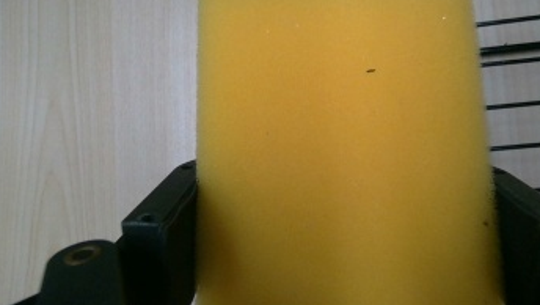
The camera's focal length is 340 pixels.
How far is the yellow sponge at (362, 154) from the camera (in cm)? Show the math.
True span: about 6.6 cm
Edge pixels: (198, 154), (487, 154)
Span in pixels = 487 - 198 = 289 px
Depth = focal length * true span / span in pixels = 340 * 6.6 / 289 = 7.8 cm
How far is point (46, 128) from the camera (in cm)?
19.5
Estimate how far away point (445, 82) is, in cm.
7.7
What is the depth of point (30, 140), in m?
0.195
